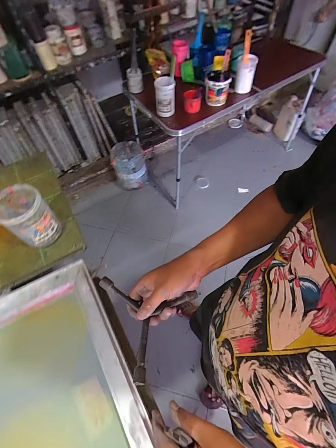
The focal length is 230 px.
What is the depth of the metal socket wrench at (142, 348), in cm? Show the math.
Edges: (104, 276), (143, 385)
True size across the line of sight ~ 17.1 cm
Size in pixels = sqrt((143 - 104)**2 + (385 - 276)**2) = 116 px
Distance = focal length * true size / size in pixels = 230 * 17.1 / 116 = 33.9 cm
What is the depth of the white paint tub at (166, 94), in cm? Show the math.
Edges: (165, 75), (165, 117)
True size across the line of sight ~ 20.9 cm
Size in pixels = 117 - 75 = 42 px
Distance = focal length * true size / size in pixels = 230 * 20.9 / 42 = 114.5 cm
